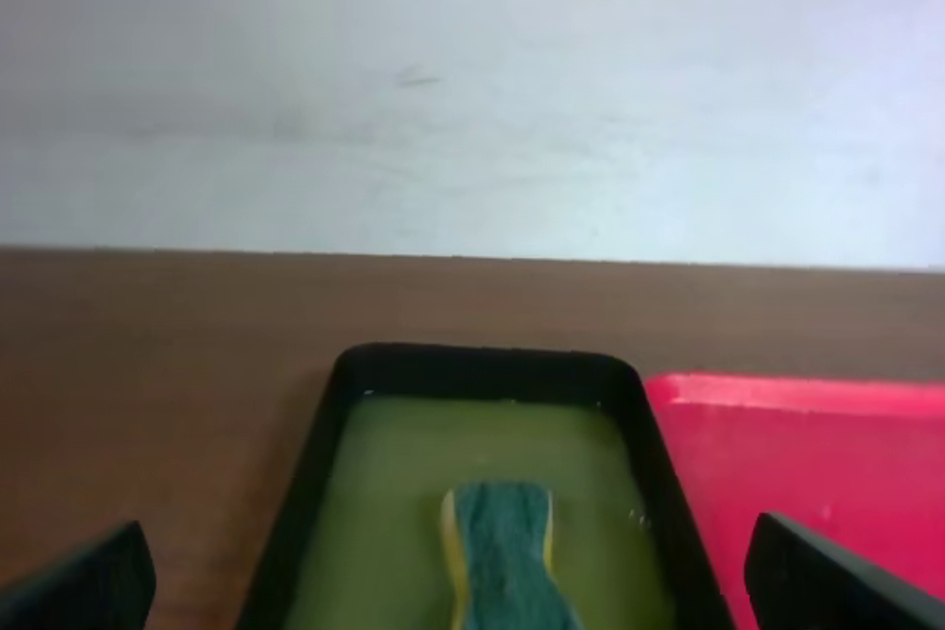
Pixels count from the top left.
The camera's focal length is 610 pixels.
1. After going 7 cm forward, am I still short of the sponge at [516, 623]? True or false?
true
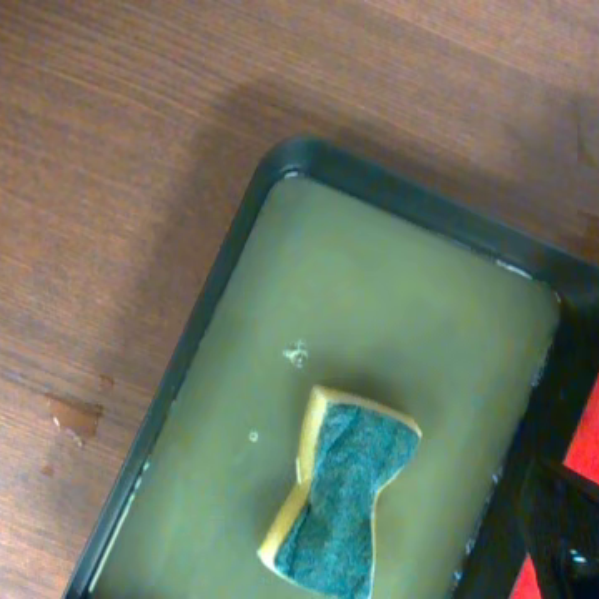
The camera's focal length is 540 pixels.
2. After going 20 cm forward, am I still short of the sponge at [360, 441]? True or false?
false
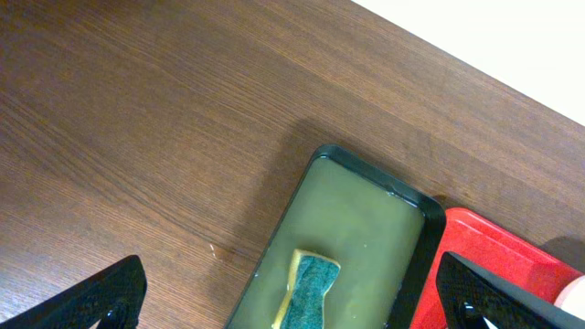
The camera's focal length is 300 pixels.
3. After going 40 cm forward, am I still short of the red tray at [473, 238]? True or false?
false
